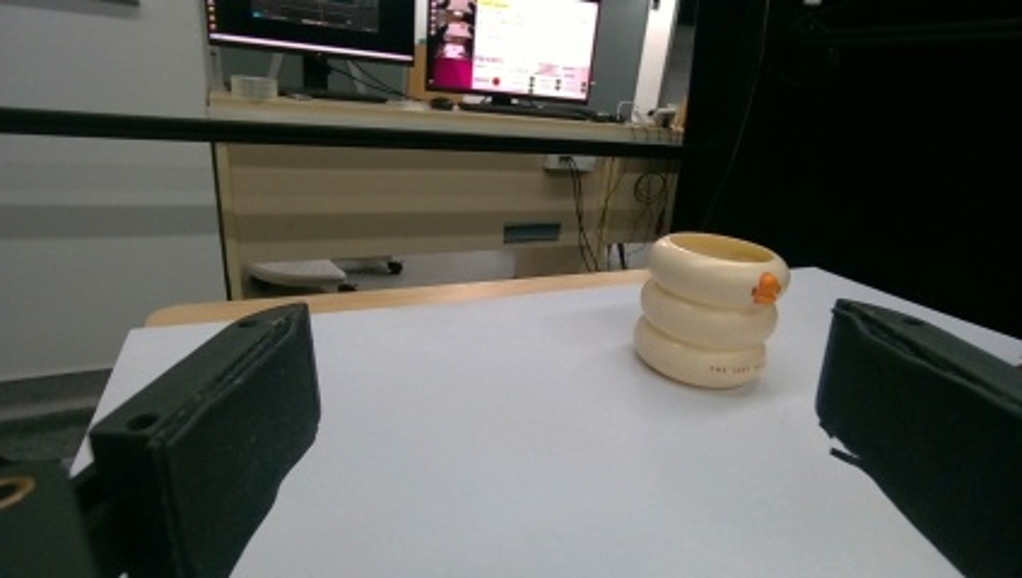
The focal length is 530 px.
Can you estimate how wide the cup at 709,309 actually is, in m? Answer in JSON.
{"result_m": 0.096}
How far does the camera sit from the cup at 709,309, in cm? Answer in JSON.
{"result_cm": 37.2}
